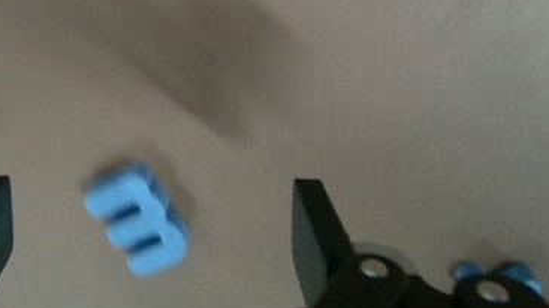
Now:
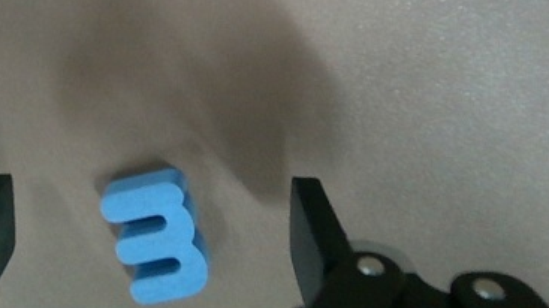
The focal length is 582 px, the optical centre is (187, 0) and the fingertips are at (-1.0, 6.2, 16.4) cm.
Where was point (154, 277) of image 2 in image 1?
[142, 252]
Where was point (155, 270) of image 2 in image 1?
[142, 248]
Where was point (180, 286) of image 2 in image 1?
[165, 256]
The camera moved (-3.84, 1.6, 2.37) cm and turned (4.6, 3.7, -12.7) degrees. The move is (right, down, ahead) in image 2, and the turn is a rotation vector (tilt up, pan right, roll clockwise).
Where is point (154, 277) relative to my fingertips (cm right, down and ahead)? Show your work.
Same point in image 1: (142, 252)
Lens distortion: small
Without the rotation = (142, 252) rotated by (-4.6, -3.7, 12.7) degrees = (39, 291)
Shift in x = 39 - 154 = -115 px
Pixels from centre = 39 - 187 = -148 px
Depth = (focal length * move right - pixels from centre * move ahead) / shift = (582 * (-3.84) - (-148) * 2.37) / (-115) = (-2234.88 - (-350.76)) / (-115) = -1884.12 / (-115) = 16.4 cm
Right of the camera = (x - centre x) * depth / focal length = (154 - 187) * 16.4 / 582 = -0.9 cm
Down from the camera = (y - centre y) * depth / focal length = (277 - 0) * 16.4 / 582 = 7.8 cm
Offset = (right, down, depth) - fingertips = (-0.9, 7.8, 16.4) - (-1.0, 6.2, 16.4) = (0.1, 1.6, 0.0) cm
Would closing now pinch that exact spot? maybe
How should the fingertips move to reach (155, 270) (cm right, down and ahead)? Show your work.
Same point in image 1: (142, 248)
Lens distortion: small
Without the rotation = (142, 248) rotated by (-4.6, -3.7, 12.7) degrees = (40, 287)
Shift in x = 40 - 155 = -115 px
Pixels from centre = 40 - 187 = -147 px
Depth = (focal length * move right - pixels from centre * move ahead) / shift = (582 * (-3.84) - (-147) * 2.37) / (-115) = (-2234.88 - (-348.39)) / (-115) = -1886.49 / (-115) = 16.4 cm
Right of the camera = (x - centre x) * depth / focal length = (155 - 187) * 16.4 / 582 = -0.9 cm
Down from the camera = (y - centre y) * depth / focal length = (270 - 0) * 16.4 / 582 = 7.6 cm
Offset = (right, down, depth) - fingertips = (-0.9, 7.6, 16.4) - (-1.0, 6.2, 16.4) = (0.1, 1.4, 0.0) cm
Would closing now pinch that exact spot? maybe
